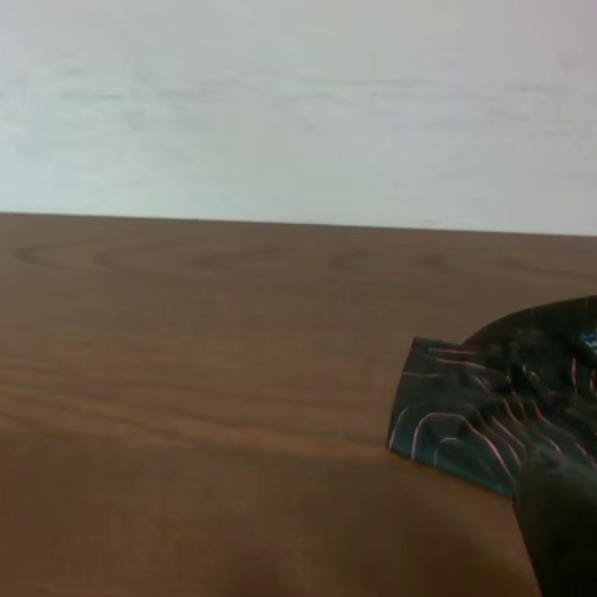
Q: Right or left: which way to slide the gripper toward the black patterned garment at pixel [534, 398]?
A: Right.
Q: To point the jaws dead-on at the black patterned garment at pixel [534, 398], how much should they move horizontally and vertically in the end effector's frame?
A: Right by 18.3 cm; down by 13.1 cm.
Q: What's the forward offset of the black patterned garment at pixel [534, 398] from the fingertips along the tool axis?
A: 21.4 cm.
